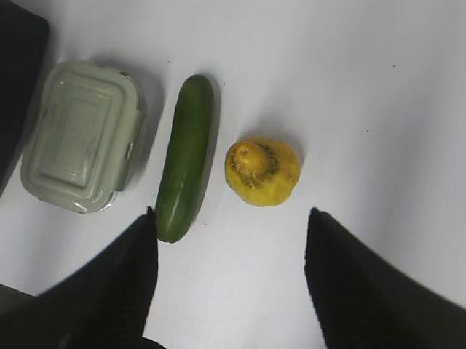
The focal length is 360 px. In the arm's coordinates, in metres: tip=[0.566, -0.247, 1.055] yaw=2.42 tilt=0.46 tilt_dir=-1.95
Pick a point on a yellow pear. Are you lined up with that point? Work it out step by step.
Yellow pear: pixel (261, 165)
Where the gripper would land: (265, 190)
Offset right in the image ≈ -0.002 m
Offset up in the image ≈ 0.024 m
Image right, in the arm's axes = (cos(yaw), sin(yaw)) = (cos(2.42), sin(2.42)) = (-0.751, 0.661)
Image up, in the arm's axes = (-sin(yaw), cos(yaw)) = (-0.661, -0.751)
Move = offset right × image right + offset up × image up = -0.002 × (-0.751, 0.661) + 0.024 × (-0.661, -0.751) = (-0.014, -0.019) m
Goal = tip + move = (0.566, -0.247) + (-0.014, -0.019) = (0.552, -0.266) m
Length of the move = √((-0.014)² + (-0.019)²) = 0.024 m
Lined up (within 0.02 m)? 0.024 ≥ 0.02, so no
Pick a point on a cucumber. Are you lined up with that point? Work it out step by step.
Cucumber: pixel (180, 192)
Where the gripper would land: (265, 190)
Offset right in the image ≈ -0.087 m
Offset up in the image ≈ -0.003 m
Image right, in the arm's axes = (cos(yaw), sin(yaw)) = (cos(2.42), sin(2.42)) = (-0.751, 0.661)
Image up, in the arm's axes = (-sin(yaw), cos(yaw)) = (-0.661, -0.751)
Move = offset right × image right + offset up × image up = -0.087 × (-0.751, 0.661) + (-0.003) × (-0.661, -0.751) = (0.067, -0.055) m
Goal = tip + move = (0.566, -0.247) + (0.067, -0.055) = (0.633, -0.302) m
Length of the move = √(0.067² + (-0.055)²) = 0.087 m
Lined up (within 0.02 m)? 0.087 ≥ 0.02, so no
